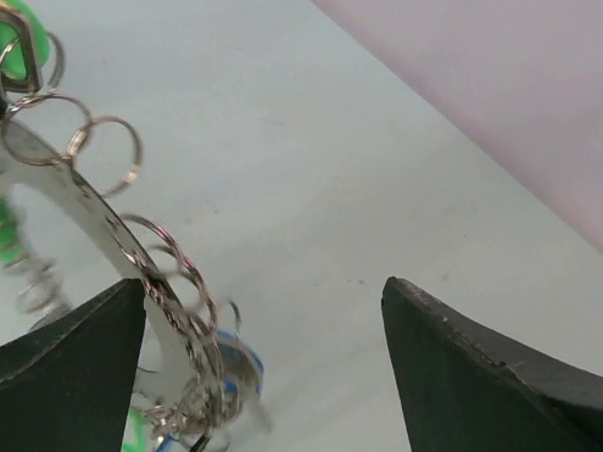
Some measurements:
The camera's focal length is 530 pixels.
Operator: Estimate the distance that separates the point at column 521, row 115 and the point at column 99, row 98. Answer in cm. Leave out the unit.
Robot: 45.2
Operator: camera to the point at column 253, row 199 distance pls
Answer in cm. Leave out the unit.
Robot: 47.6
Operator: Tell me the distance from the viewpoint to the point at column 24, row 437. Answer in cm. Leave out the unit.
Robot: 7.2
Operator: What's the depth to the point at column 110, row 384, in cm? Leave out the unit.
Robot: 11.3
